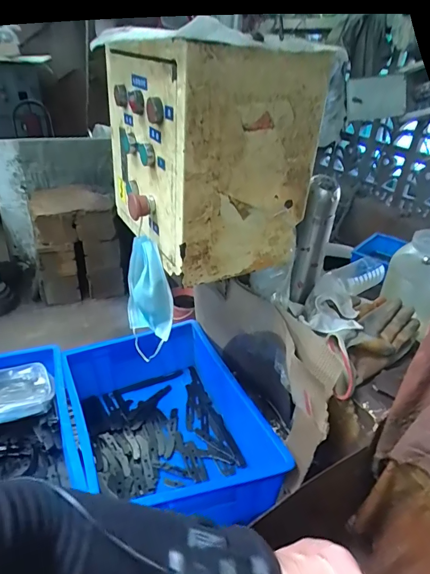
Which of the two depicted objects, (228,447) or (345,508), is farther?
(228,447)

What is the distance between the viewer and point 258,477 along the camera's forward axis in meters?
0.59

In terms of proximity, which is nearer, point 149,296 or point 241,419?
point 149,296

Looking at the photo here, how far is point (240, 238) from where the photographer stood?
0.55 meters

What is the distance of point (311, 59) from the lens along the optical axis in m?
0.47

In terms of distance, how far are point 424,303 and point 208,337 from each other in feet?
1.42

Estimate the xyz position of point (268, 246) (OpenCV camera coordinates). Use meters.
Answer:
(0.080, -0.061, 0.590)

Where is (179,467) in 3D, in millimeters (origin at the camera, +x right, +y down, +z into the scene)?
(-67, 335, 735)

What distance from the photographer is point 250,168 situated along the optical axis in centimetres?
50.8

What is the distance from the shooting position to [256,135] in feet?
1.60

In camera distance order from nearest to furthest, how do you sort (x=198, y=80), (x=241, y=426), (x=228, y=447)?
(x=198, y=80)
(x=241, y=426)
(x=228, y=447)

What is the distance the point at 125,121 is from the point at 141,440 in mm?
583

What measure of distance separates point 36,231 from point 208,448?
5.811ft

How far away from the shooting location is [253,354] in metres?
0.75

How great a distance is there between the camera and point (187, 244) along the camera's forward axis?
1.673 feet

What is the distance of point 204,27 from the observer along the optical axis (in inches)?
14.71

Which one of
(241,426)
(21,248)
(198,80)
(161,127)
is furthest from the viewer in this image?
(21,248)

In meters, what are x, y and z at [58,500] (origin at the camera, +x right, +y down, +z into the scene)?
(-0.111, 0.150, 0.279)

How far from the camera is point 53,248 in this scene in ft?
6.85

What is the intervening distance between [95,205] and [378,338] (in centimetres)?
176.8

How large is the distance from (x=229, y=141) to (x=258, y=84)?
75 millimetres

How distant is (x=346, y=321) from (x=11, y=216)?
84.05 inches

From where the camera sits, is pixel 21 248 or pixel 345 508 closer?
pixel 345 508
